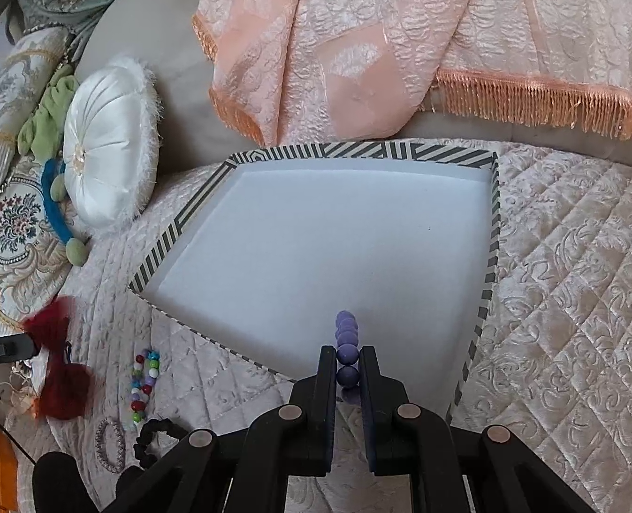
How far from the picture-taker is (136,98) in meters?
0.394

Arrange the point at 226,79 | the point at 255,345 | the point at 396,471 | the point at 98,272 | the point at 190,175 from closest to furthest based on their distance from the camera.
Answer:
the point at 396,471
the point at 255,345
the point at 226,79
the point at 98,272
the point at 190,175

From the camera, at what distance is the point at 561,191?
0.659 feet

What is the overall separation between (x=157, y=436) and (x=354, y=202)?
28.7cm

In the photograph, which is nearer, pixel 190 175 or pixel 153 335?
pixel 153 335

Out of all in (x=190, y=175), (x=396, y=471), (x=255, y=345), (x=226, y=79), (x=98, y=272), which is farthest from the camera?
(x=190, y=175)

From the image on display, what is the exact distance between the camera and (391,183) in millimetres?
275

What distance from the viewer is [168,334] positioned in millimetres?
263

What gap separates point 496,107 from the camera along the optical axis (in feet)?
0.768

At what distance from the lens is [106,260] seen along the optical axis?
45.0 cm

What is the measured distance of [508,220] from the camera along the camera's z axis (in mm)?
206

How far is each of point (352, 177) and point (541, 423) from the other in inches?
11.00

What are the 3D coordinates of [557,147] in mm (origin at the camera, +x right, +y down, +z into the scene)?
(285, -142, 242)

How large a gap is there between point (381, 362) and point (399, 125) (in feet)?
0.880

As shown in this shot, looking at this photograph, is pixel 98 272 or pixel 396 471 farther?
pixel 98 272

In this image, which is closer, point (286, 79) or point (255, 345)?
point (255, 345)

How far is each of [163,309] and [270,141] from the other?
10.94 inches

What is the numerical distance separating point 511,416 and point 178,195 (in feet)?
1.803

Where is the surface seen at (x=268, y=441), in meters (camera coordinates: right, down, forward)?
(-0.014, 0.048, 0.064)

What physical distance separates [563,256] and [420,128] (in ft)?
0.733

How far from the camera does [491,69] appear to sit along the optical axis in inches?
8.11

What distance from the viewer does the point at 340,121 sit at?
13.00 inches

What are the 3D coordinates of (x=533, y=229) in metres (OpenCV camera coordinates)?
(0.179, -0.027, 0.191)
